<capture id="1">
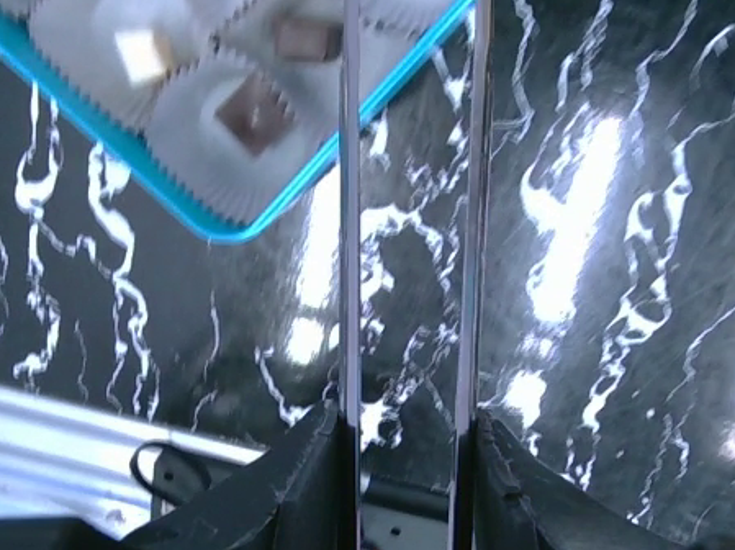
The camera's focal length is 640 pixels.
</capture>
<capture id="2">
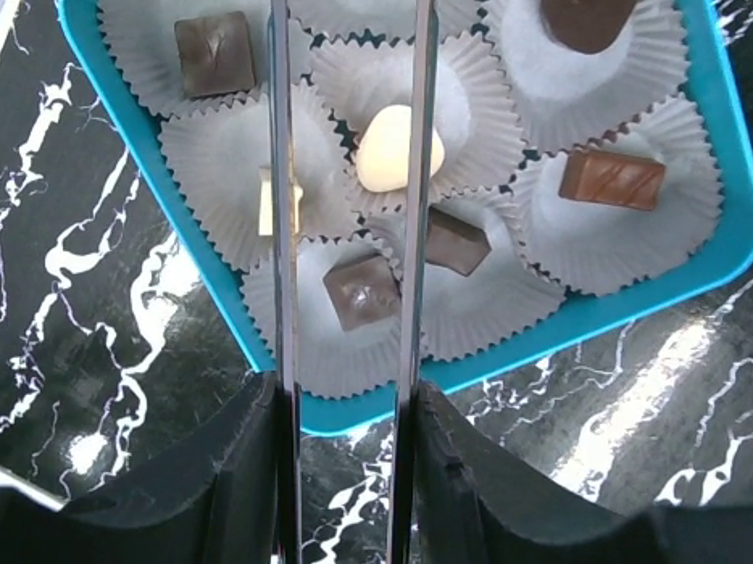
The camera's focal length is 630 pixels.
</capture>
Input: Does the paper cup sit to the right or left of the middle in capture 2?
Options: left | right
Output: right
